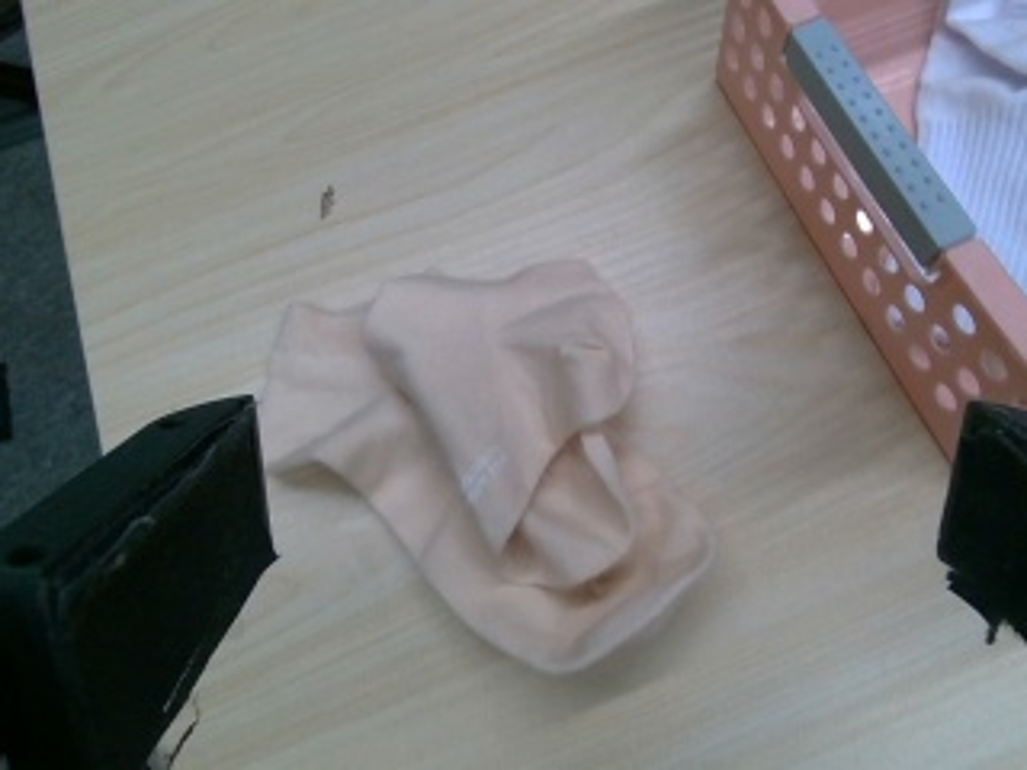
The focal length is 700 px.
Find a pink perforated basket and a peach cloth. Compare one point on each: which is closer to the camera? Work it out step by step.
Pink perforated basket: pixel (941, 348), depth ≈ 21.5 cm
Peach cloth: pixel (447, 393), depth ≈ 25.7 cm
Compare the depths: 21.5 < 25.7
Answer: pink perforated basket
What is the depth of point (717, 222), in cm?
27.4
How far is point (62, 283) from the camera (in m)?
1.06
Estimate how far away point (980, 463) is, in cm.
8.2
